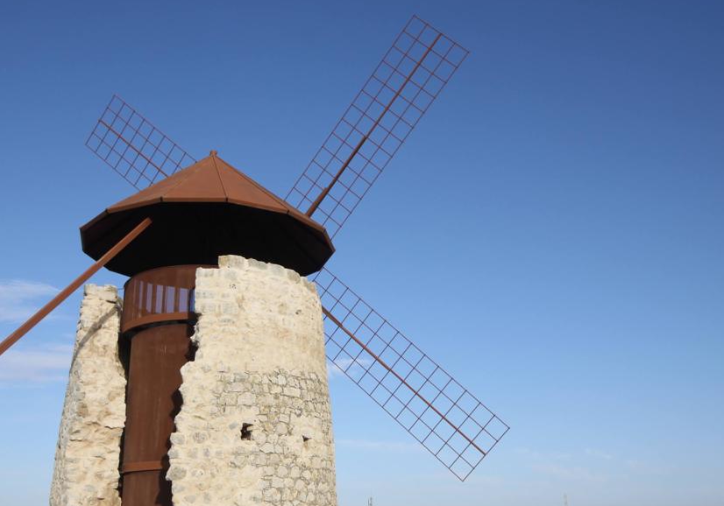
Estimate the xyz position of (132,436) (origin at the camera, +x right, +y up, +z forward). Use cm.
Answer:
(-416, -333, 1156)

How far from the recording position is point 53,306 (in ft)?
32.3

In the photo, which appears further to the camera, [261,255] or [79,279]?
[261,255]

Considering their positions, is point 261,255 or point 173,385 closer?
point 173,385

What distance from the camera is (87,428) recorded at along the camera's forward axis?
454 inches

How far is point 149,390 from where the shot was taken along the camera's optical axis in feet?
38.2

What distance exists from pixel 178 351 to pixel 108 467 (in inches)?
97.3

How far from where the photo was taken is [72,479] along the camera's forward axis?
36.1 ft

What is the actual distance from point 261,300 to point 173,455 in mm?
3102

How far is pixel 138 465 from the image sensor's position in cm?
1121

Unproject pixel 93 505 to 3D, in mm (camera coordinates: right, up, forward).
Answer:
(-4699, -4427, 11029)

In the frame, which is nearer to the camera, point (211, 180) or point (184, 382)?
point (184, 382)

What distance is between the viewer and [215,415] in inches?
412

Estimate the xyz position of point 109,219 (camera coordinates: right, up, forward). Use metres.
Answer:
(-4.83, 0.64, 12.34)

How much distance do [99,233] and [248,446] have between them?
546 centimetres

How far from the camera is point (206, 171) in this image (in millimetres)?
13179

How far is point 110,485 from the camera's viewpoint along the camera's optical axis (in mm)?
11388

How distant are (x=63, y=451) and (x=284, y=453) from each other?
407cm

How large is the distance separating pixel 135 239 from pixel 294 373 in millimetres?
4279

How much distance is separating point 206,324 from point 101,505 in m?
3.79

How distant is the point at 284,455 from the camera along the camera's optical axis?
1106 centimetres
